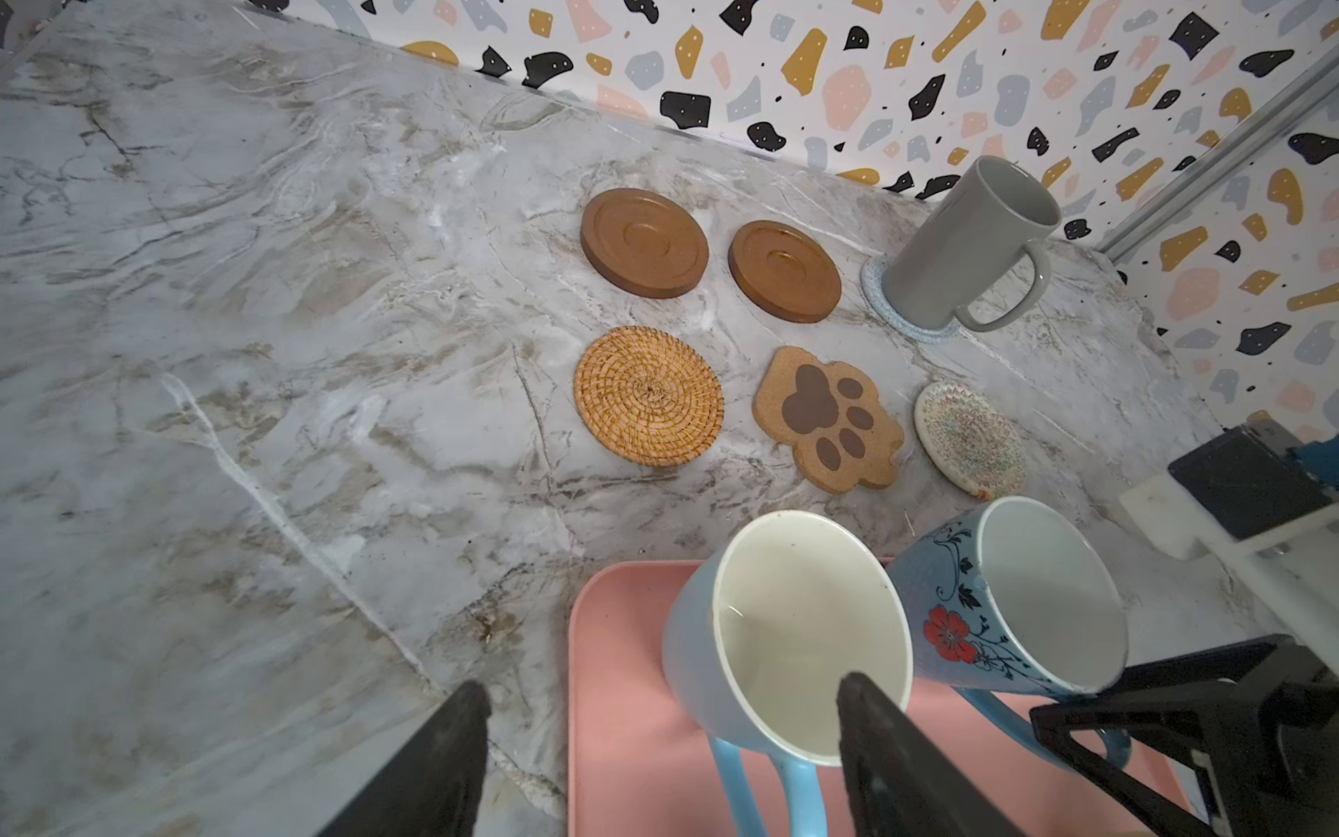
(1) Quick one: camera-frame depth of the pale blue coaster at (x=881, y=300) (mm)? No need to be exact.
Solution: 449 mm.
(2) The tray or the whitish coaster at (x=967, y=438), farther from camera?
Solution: The whitish coaster.
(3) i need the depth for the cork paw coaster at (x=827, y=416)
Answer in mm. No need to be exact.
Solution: 359 mm.
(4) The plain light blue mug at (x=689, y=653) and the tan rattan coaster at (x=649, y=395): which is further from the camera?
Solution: The tan rattan coaster.
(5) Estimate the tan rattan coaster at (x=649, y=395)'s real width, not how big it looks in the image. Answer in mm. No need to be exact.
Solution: 107 mm.
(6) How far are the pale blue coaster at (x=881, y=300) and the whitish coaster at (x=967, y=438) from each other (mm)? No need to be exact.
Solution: 143 mm.
